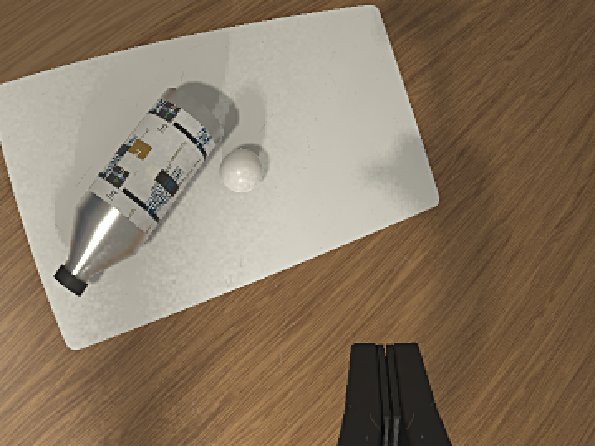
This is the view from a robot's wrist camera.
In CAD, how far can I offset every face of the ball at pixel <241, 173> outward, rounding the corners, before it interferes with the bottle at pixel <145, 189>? Around 1.6 centimeters.
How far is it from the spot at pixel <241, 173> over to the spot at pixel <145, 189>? Around 10.0 centimeters.
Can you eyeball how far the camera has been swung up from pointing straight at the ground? Around 23 deg.
